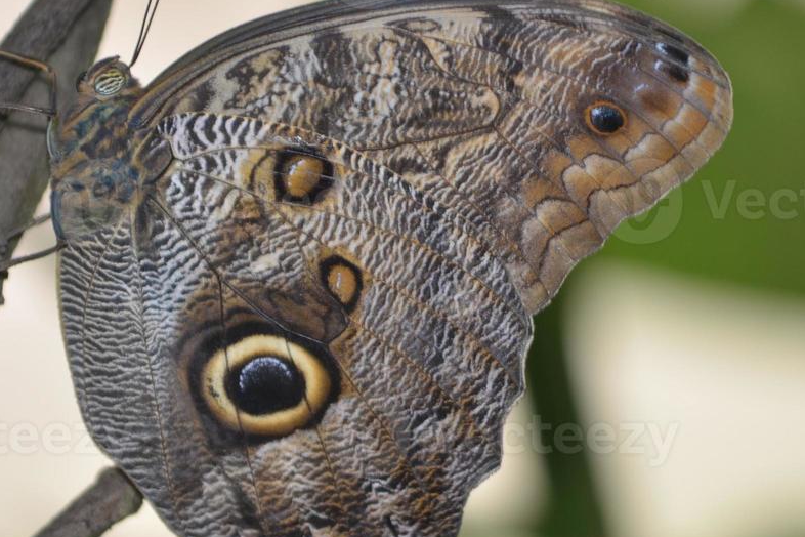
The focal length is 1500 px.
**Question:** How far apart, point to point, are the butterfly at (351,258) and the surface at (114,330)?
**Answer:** 2.6cm

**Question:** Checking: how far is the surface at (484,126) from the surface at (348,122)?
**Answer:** 1.4cm

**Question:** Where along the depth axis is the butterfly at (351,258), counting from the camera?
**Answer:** 15.6cm

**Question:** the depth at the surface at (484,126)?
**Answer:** 15.4cm

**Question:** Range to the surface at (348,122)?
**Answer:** 15.5cm

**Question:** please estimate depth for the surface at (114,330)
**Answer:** 15.6cm

